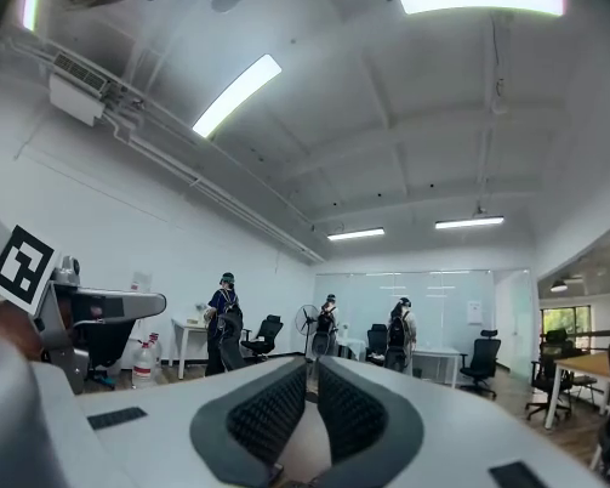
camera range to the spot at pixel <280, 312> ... 411.1 cm
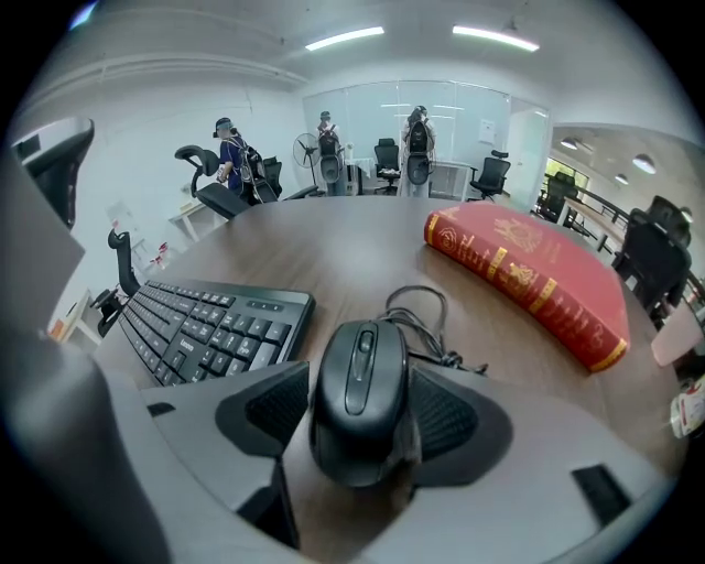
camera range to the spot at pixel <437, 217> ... 20.1 cm
